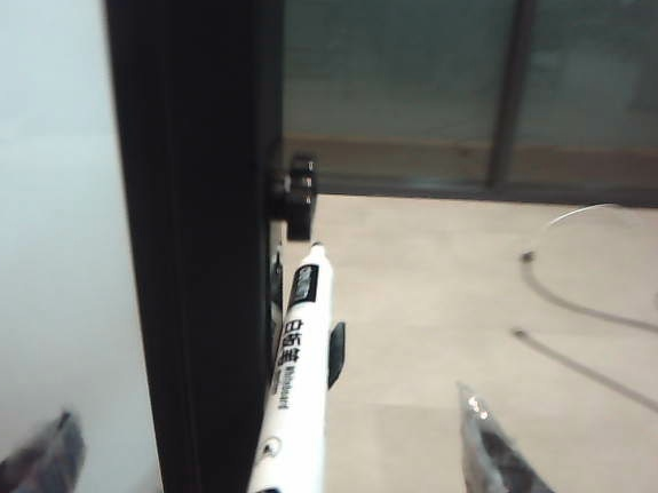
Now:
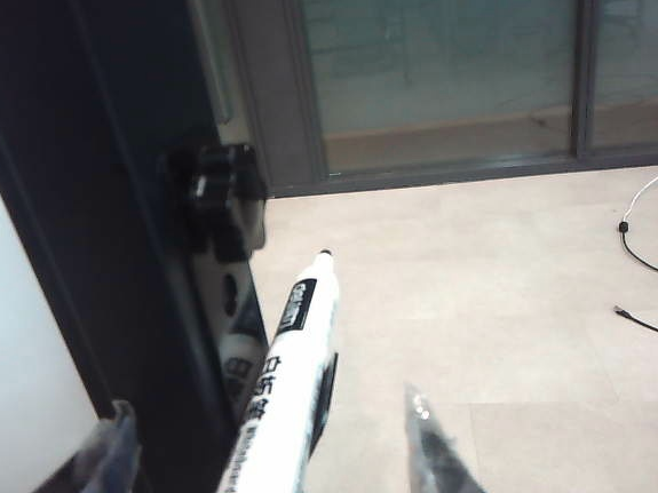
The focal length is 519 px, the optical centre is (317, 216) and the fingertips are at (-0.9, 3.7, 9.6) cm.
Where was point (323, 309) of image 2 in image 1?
[326, 289]
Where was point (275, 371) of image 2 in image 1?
[299, 329]
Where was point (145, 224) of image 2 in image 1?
[256, 205]
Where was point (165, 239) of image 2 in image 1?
[263, 217]
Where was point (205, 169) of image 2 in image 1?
[289, 172]
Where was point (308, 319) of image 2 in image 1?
[317, 295]
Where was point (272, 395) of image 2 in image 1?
[301, 346]
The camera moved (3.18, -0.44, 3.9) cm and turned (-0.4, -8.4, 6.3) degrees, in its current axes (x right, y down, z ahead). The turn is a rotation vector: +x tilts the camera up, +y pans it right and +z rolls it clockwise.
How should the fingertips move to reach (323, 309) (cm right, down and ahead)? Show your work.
In image 1: (326, 289)
Lens distortion: small
Corrected for the turn = (326, 289) rotated by (0.4, 8.4, -6.3) degrees = (411, 281)
Shift in x = 411 - 323 = 88 px
Pixels from centre = 411 - 317 = 94 px
Depth = (focal length × move right - pixels from centre × move ahead) / shift = (519 × 3.18 - 94 × 3.9) / 88 = (1650.42 - 366.6) / 88 = 1283.82 / 88 = 14.6 cm
Right of the camera = (x - centre x) × depth / focal length = (323 - 317) × 14.6 / 519 = 0.2 cm
Down from the camera = (y - centre y) × depth / focal length = (309 - 216) × 14.6 / 519 = 2.6 cm
From the fingertips = (right, down, depth) - fingertips = (0.2, 2.6, 14.6) - (-0.9, 3.7, 9.6) = (1.1, -1.1, 5.0) cm
If I closed now, would that point be between the fingertips? no
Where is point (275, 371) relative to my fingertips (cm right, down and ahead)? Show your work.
In image 1: (299, 329)
Lens distortion: small
Corrected for the turn = (299, 329) rotated by (0.4, 8.4, -6.3) degrees = (388, 323)
Shift in x = 388 - 275 = 113 px
Pixels from centre = 388 - 317 = 71 px
Depth = (focal length × move right - pixels from centre × move ahead) / shift = (519 × 3.18 - 71 × 3.9) / 113 = (1650.42 - 276.9) / 113 = 1373.52 / 113 = 12.2 cm
Right of the camera = (x - centre x) × depth / focal length = (275 - 317) × 12.2 / 519 = -1.0 cm
Down from the camera = (y - centre y) × depth / focal length = (371 - 216) × 12.2 / 519 = 3.6 cm
From the fingertips = (right, down, depth) - fingertips = (-1.0, 3.6, 12.2) - (-0.9, 3.7, 9.6) = (-0.1, -0.1, 2.6) cm
If I closed now, would that point be between the fingertips? no
